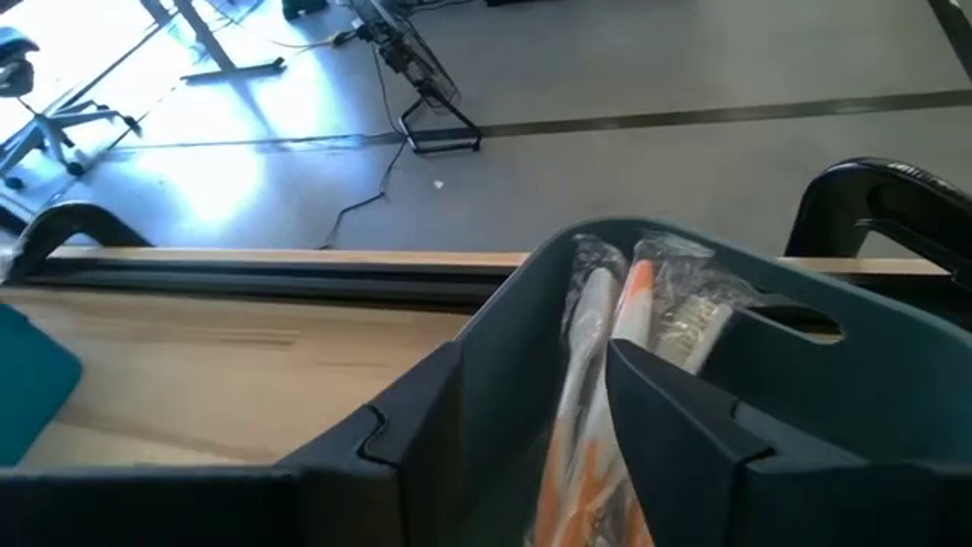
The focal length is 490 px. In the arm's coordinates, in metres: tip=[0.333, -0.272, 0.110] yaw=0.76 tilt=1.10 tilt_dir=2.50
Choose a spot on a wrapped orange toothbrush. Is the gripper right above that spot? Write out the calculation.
Wrapped orange toothbrush: at (571, 398)
Spot straight below the gripper: (591, 452)
Offset right in the picture ≈ -0.004 m
Offset up in the picture ≈ 0.018 m
Picture right, in the arm's axes = (cos(yaw), sin(yaw)) = (cos(0.76), sin(0.76)) = (0.725, 0.689)
Picture up, in the arm's axes = (-sin(yaw), cos(yaw)) = (-0.689, 0.725)
Move = offset right × picture right + offset up × picture up = -0.004 × (0.725, 0.689) + 0.018 × (-0.689, 0.725) = (-0.015, 0.010) m
Goal = tip + move = (0.333, -0.272) + (-0.015, 0.010) = (0.318, -0.262) m
Distance to move = √((-0.015)² + 0.010²) = 0.018 m
Lined up (within 0.02 m)? 0.018 < 0.02, so yes
